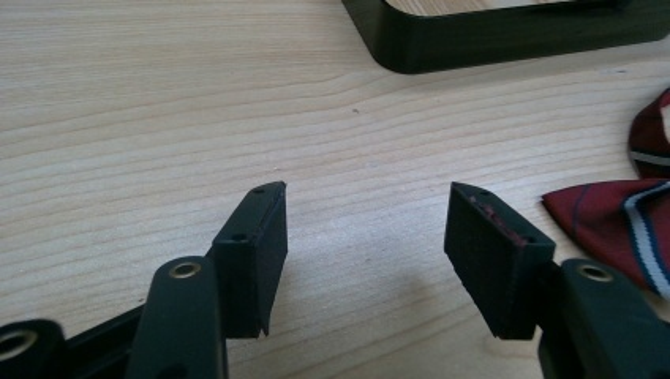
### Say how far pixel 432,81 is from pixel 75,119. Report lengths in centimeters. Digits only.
16.1

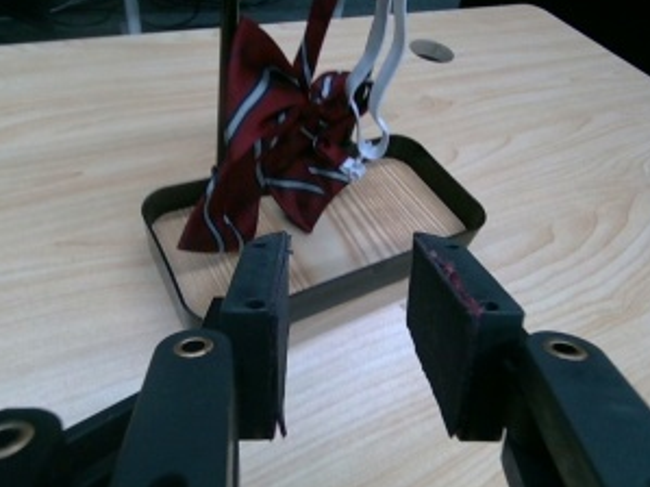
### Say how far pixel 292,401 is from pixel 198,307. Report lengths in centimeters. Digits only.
6.9

